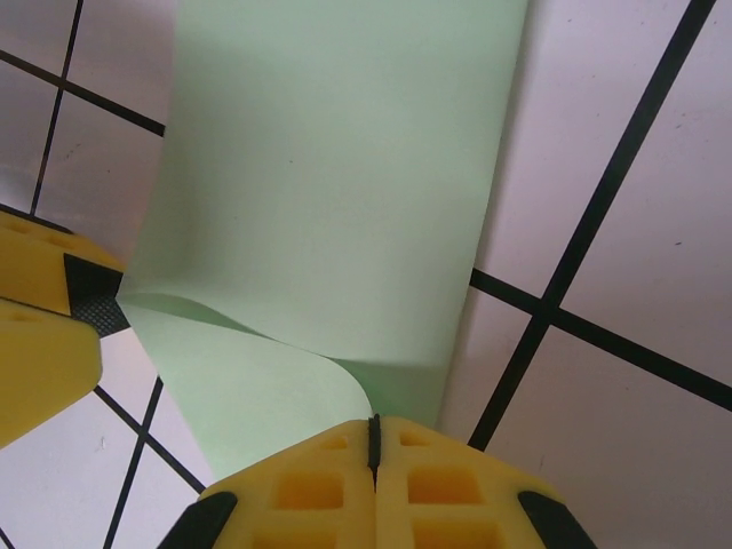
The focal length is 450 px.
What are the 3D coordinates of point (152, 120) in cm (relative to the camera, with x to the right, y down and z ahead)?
(-7.3, -5.5, 15.4)

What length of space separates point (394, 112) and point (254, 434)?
3.84 inches

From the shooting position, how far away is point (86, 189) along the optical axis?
0.567 feet

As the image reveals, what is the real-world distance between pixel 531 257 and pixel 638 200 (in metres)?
0.023

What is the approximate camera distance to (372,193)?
0.374ft

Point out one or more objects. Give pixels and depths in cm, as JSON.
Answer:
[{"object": "paper", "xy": [332, 172], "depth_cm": 12.0}]

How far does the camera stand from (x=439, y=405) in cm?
10.7

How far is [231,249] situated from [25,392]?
63 millimetres

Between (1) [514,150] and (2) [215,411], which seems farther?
(2) [215,411]

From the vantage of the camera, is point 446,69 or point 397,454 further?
point 446,69

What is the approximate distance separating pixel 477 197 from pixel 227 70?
0.292ft

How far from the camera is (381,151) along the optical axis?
11.3cm

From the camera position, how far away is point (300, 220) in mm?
125

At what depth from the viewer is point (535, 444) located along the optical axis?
98mm

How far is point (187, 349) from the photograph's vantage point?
0.143m

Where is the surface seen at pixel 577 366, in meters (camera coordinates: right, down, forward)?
(0.044, 0.018, 0.093)

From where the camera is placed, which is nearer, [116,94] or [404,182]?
[404,182]

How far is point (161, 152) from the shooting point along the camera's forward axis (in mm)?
152
